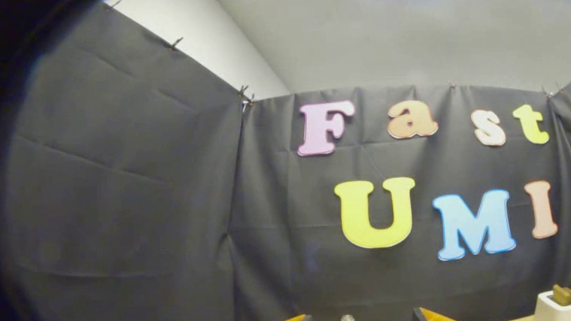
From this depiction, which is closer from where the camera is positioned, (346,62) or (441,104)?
(441,104)

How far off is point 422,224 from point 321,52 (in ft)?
8.343

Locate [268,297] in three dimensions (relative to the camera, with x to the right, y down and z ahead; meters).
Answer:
(-0.127, 0.693, 0.945)

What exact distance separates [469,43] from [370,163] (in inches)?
82.34

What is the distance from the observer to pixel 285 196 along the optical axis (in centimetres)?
113.2

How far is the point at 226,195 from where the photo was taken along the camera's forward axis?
4.011 feet

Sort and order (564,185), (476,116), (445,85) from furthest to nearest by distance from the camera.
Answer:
(445,85)
(476,116)
(564,185)

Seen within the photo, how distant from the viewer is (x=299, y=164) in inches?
46.89

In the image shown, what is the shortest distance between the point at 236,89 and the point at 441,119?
4.108 ft

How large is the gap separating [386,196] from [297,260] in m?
0.503

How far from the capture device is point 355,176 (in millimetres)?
1038

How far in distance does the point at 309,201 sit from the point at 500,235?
866 mm

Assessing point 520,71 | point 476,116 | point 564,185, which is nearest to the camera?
point 564,185

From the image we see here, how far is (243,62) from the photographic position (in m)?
2.485

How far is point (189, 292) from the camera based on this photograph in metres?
0.796

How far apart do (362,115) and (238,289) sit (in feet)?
3.805

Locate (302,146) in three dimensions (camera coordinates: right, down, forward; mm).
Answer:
(87, -79, 1244)

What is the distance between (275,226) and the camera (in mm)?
1074

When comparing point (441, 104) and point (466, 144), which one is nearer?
point (466, 144)

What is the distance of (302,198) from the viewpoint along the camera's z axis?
1093 mm

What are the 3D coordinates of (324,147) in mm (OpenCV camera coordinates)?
(193, -73, 1190)

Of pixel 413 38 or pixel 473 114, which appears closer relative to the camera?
pixel 473 114

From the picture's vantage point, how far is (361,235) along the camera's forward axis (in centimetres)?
89.4
